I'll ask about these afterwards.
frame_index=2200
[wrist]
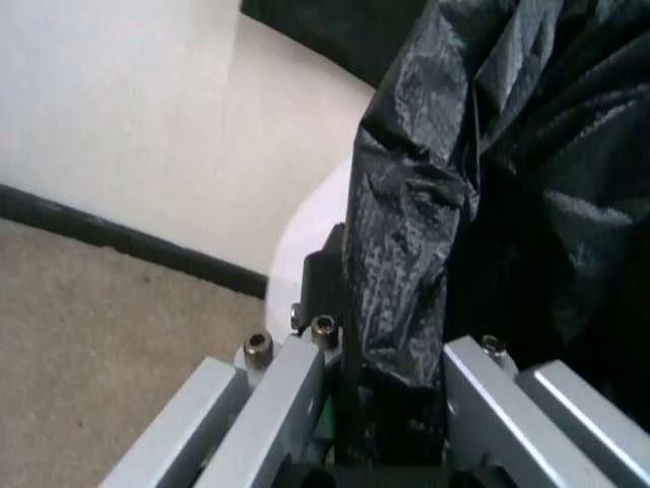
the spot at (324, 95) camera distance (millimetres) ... 462
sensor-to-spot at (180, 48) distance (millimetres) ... 412
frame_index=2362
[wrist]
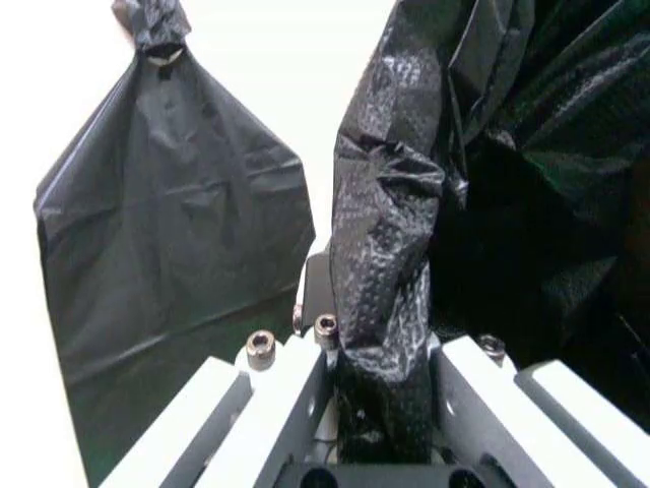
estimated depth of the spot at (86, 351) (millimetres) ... 313
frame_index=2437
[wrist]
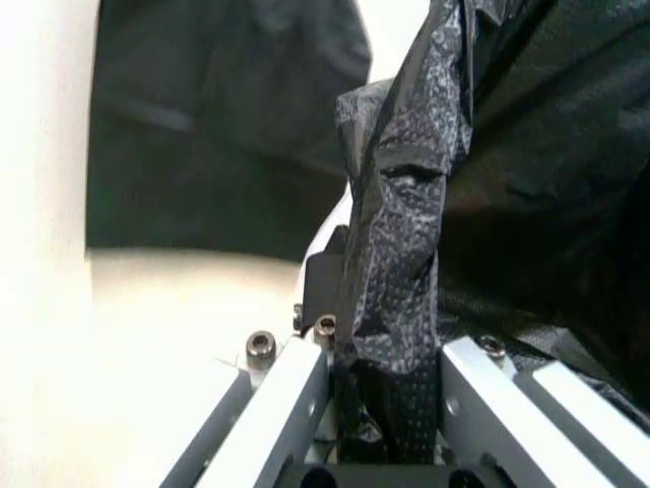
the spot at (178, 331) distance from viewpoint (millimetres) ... 458
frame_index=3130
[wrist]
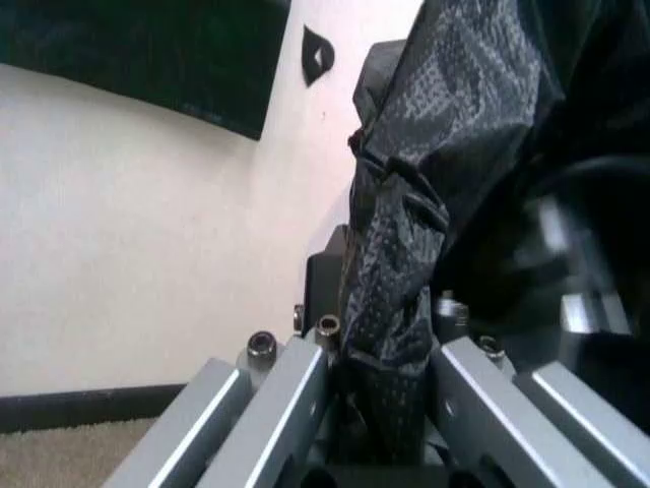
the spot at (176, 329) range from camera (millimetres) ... 505
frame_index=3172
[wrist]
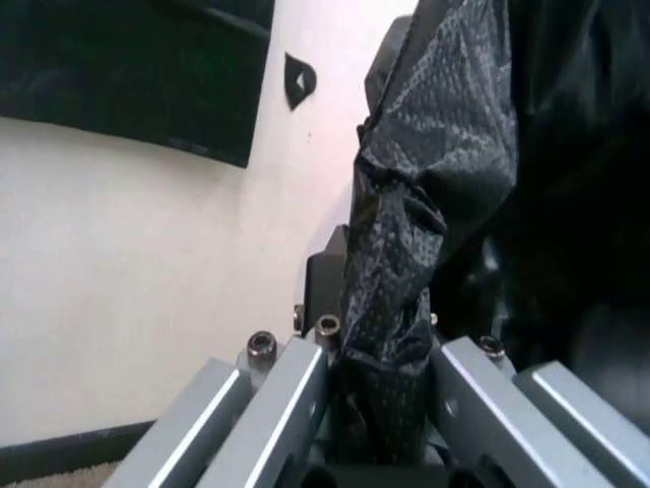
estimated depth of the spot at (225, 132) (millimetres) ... 372
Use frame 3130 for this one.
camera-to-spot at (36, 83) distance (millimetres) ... 315
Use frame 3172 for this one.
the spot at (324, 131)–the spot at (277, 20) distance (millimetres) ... 124
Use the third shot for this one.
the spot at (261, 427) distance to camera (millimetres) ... 66
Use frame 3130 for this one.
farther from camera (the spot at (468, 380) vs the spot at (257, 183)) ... spot at (257, 183)
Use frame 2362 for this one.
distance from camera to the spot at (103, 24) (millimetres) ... 359
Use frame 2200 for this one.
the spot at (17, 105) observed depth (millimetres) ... 437
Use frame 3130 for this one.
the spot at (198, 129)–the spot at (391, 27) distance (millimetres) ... 264
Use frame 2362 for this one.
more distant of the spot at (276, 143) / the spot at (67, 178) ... spot at (276, 143)
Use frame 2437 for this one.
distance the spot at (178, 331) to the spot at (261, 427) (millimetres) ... 441
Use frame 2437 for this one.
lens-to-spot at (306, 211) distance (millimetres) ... 455
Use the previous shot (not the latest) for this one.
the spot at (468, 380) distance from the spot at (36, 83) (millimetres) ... 419
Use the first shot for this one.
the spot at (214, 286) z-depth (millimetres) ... 663
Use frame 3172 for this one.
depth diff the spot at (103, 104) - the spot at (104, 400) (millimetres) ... -159
